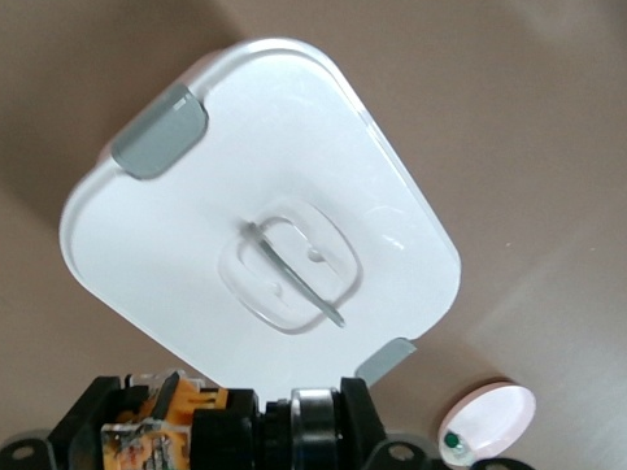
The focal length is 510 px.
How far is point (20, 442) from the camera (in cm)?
11.3
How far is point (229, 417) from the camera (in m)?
0.132
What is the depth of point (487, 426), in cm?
84.3
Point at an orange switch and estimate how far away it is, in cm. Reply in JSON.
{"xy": [159, 466], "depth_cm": 13.0}
